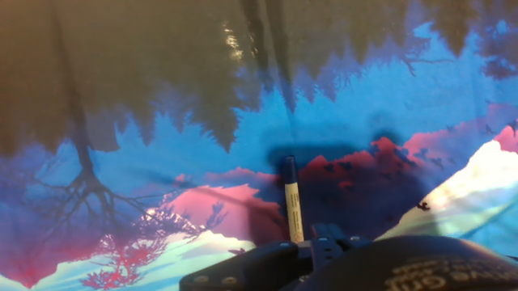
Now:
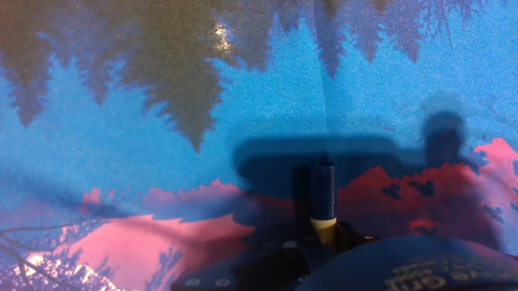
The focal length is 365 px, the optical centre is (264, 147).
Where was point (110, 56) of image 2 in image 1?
[184, 110]
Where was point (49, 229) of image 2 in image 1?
[157, 196]
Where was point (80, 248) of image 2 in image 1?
[173, 204]
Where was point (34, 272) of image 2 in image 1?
[150, 218]
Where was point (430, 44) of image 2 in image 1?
[342, 92]
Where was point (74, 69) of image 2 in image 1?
[167, 117]
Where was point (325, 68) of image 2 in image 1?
[289, 108]
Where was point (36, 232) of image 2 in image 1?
[151, 197]
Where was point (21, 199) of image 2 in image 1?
[144, 181]
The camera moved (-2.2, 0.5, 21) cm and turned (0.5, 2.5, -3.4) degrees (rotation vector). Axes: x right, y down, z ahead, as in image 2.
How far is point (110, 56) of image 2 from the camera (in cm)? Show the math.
Match in image 1: (184, 110)
Lens distortion: small
Corrected for the turn = (184, 110) rotated by (-0.5, -2.5, 3.4) degrees = (170, 108)
Disparity in x = 170 − 110 = 60 px
Pixels from centre = 170 − 264 = -94 px
Depth = (focal length × move right − pixels from centre × move ahead) ÷ disparity = (365 × (-2.2) − (-94) × 21) ÷ 60 = (-803 − (-1974)) ÷ 60 = 1171 ÷ 60 = 19.5 cm
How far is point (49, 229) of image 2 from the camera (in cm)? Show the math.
Match in image 1: (157, 196)
Lens distortion: small
Corrected for the turn = (157, 196) rotated by (-0.5, -2.5, 3.4) degrees = (136, 193)
Disparity in x = 136 − 49 = 87 px
Pixels from centre = 136 − 264 = -128 px
Depth = (focal length × move right − pixels from centre × move ahead) ÷ disparity = (365 × (-2.2) − (-128) × 21) ÷ 87 = (-803 − (-2688)) ÷ 87 = 1885 ÷ 87 = 21.7 cm
